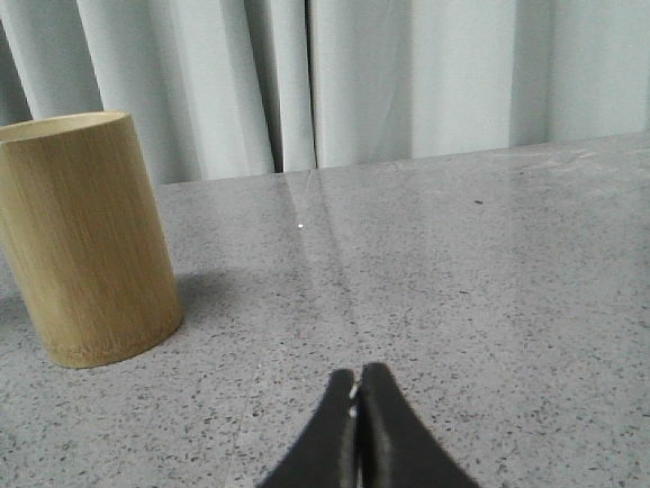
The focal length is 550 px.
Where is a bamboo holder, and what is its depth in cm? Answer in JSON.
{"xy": [81, 233], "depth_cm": 28.0}
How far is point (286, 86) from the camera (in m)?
0.638
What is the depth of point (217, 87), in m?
0.644
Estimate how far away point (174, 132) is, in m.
0.693
